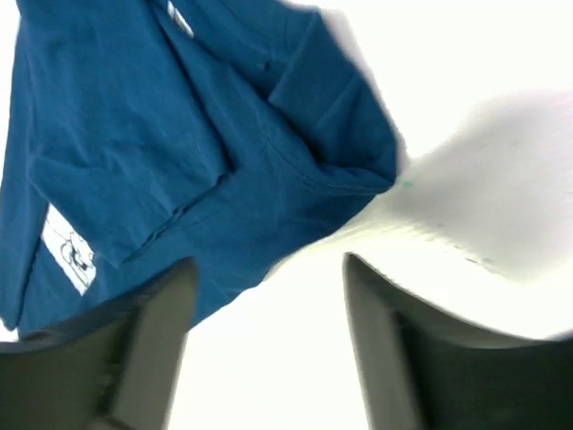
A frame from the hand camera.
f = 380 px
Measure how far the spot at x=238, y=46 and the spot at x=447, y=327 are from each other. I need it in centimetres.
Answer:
Roughly 14.8 cm in a straight line.
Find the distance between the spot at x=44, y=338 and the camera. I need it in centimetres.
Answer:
It's about 7.3 cm away.
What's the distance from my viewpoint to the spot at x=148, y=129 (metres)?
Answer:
0.221 m from the camera.
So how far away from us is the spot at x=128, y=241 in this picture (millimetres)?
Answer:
Its depth is about 259 mm.
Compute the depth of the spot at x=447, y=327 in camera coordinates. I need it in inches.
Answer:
The depth is 3.1 in.
